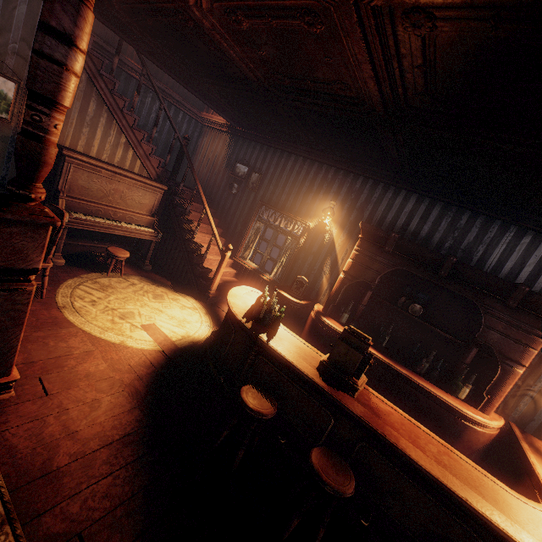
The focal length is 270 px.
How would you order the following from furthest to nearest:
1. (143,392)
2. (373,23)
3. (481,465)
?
1. (481,465)
2. (143,392)
3. (373,23)

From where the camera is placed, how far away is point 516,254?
168 inches

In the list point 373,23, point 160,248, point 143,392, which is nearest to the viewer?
point 373,23

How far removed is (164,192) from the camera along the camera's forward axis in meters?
6.70

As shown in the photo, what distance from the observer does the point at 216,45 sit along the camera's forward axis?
11.4ft

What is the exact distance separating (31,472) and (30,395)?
0.74 metres

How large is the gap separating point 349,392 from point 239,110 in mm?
5690

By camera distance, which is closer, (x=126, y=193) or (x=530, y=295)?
(x=530, y=295)

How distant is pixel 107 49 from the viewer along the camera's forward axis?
5.62 meters

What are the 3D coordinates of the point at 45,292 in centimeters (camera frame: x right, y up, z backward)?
(-308, -29, -370)

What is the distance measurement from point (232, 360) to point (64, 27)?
132 inches

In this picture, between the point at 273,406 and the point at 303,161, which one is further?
the point at 303,161

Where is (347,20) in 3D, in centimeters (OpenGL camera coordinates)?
(60, 197, -213)

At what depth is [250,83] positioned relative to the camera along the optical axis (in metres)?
4.13

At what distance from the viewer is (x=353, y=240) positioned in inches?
221

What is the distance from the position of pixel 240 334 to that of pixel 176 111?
22.2 ft

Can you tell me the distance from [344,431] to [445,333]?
266 cm

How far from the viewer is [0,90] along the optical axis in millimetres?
3973

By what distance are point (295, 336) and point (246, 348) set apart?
70cm

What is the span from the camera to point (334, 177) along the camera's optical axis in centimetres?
588

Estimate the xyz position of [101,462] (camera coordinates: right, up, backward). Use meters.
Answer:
(-1.37, -1.55, -2.19)

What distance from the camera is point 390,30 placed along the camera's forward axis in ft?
6.68

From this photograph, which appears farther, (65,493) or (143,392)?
(143,392)
